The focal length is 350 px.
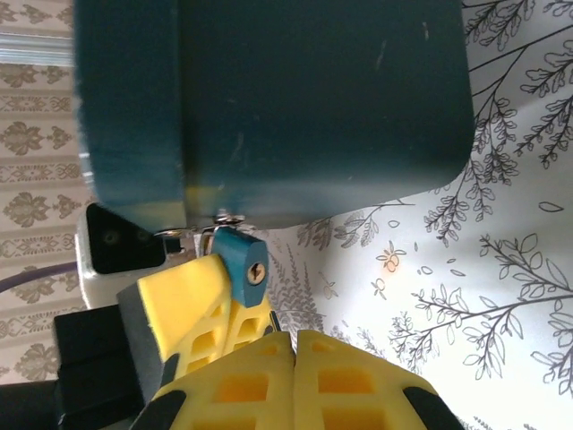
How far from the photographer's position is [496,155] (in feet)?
0.330

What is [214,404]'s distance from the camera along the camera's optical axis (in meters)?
0.059

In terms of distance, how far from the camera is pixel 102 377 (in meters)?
0.156

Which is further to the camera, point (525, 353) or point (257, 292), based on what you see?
point (257, 292)

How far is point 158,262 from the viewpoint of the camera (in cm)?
20.7

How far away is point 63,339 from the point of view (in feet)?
0.515

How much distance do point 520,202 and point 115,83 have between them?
0.102 meters

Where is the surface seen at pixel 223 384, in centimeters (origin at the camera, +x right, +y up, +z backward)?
(-1.3, -3.4, -7.0)

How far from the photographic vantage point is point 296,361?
0.241ft

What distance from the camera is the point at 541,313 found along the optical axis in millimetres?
94

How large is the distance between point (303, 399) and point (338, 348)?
2.1 cm

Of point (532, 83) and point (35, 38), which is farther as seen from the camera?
point (35, 38)

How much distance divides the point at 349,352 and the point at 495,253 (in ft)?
0.194

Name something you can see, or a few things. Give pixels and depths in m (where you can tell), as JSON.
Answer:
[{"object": "teal padlock", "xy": [235, 255], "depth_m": 0.126}, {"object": "starry-night box", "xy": [295, 90]}]

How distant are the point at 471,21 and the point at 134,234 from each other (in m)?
0.187

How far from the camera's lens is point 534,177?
9.2 cm

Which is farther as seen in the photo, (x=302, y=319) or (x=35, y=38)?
(x=35, y=38)

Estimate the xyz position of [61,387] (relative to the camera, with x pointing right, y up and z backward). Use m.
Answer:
(-0.097, -0.074, -0.148)
